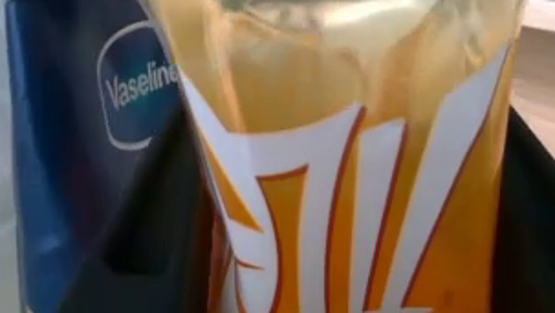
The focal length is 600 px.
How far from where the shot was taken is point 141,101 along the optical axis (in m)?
0.147

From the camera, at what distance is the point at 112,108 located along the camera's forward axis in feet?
0.460

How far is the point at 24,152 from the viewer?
128 mm

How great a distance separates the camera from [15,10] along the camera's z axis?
0.122 meters

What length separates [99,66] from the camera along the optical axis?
13.6 centimetres

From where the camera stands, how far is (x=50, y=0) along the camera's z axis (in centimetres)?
12.6
